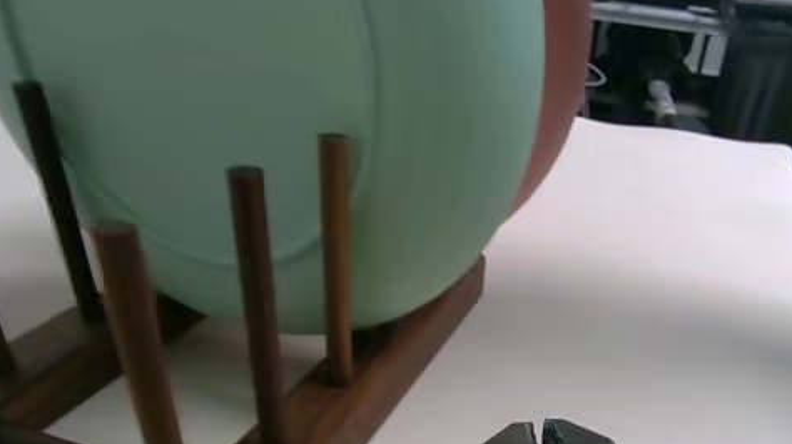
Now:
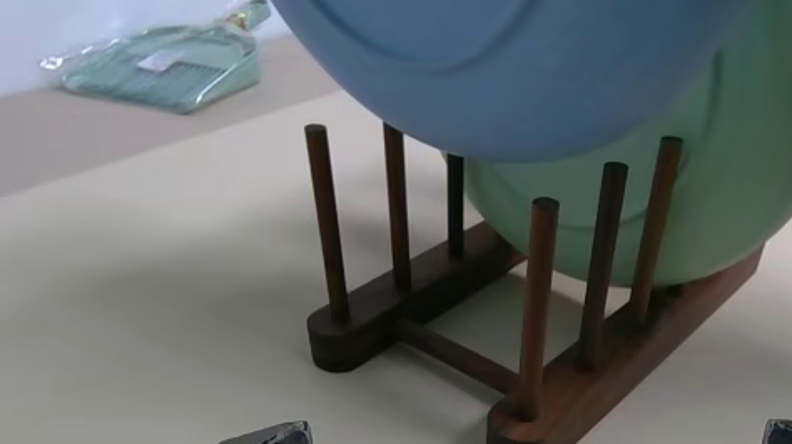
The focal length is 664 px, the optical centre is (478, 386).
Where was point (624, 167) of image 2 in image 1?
[256, 173]
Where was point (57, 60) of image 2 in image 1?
out of view
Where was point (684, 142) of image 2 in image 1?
[349, 140]
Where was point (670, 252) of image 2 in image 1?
[367, 284]
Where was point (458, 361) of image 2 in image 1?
out of view
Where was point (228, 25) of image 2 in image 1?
out of view
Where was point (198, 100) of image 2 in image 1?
out of view
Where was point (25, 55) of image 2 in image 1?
out of view
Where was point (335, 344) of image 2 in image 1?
out of view
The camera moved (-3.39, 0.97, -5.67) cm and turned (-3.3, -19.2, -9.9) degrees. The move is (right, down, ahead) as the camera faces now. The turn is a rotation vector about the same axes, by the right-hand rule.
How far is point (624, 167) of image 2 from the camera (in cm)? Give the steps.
In image 1: (256, 173)
Lens distortion: small
Without the rotation = (256, 173) rotated by (3.3, 19.2, 9.9) degrees = (525, 125)
Disparity in x = 525 - 624 = -99 px
Pixels from centre = 525 - 478 = 47 px
Depth = (focal length * move right - pixels from centre * move ahead) / disparity = (664 * (-3.39) - 47 * (-5.67)) / (-99) = (-2250.96 - (-266.49)) / (-99) = -1984.47 / (-99) = 20.0 cm
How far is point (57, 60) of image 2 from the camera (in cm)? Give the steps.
In image 1: out of view, so can't triangulate
Depth ≈ 56.9 cm
